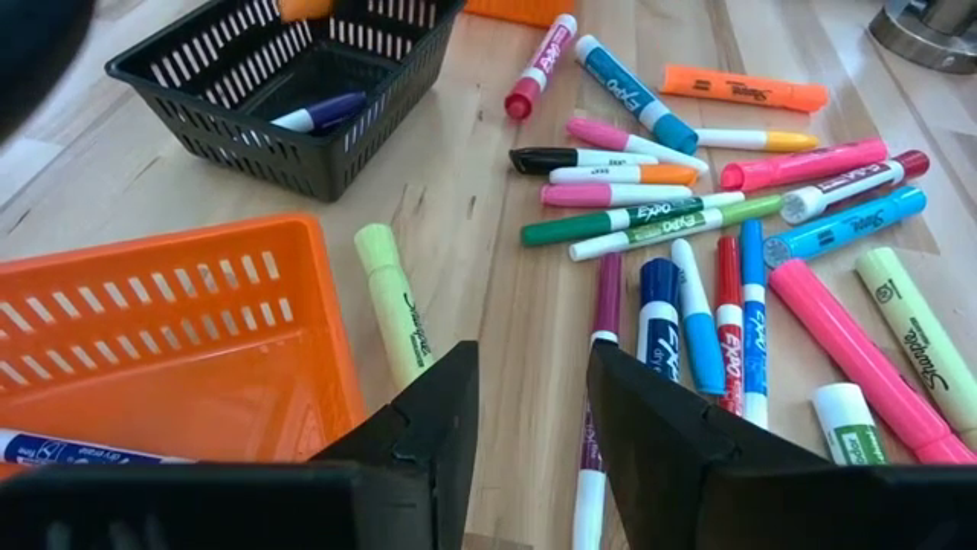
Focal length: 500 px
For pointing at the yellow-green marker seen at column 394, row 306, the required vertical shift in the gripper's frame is down.
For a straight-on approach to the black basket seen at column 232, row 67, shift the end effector 154 mm left and 73 mm up.
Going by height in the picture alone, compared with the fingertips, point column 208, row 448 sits lower.
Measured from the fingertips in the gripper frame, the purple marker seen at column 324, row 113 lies 103 mm left, 49 mm up and 189 mm forward.
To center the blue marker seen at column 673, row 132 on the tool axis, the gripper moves 100 mm right and 37 mm up.
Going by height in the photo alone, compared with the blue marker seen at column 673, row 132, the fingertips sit lower.
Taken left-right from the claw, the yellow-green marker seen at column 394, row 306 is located 50 mm left.
